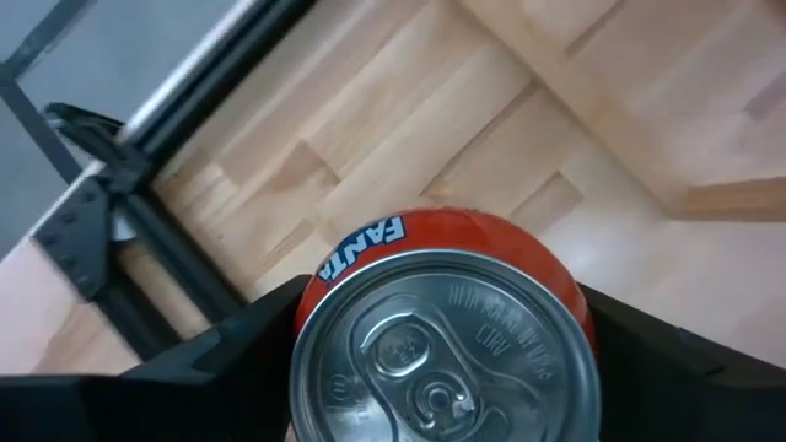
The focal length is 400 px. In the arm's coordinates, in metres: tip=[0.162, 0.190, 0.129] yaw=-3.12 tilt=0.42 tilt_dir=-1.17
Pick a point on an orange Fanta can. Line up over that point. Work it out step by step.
Orange Fanta can: at (445, 356)
Where the gripper would land: (433, 293)
Error right in the image: about 0.006 m
Error up in the image: about -0.007 m
Image right, in the arm's axes = (cos(yaw), sin(yaw)) = (cos(-3.12), sin(-3.12)) = (-1.000, -0.022)
Image up, in the arm's axes = (-sin(yaw), cos(yaw)) = (0.022, -1.000)
Move = error right * image right + error up * image up = 0.006 * (-1.000, -0.022) + (-0.007) * (0.022, -1.000) = (-0.006, 0.007) m
New position = tip + move = (0.162, 0.190) + (-0.006, 0.007) = (0.156, 0.197) m
Length of the move = sqrt((-0.006)^2 + 0.007^2) = 0.009 m
Already lined up (within 0.02 m)? 0.009 < 0.02, so yes
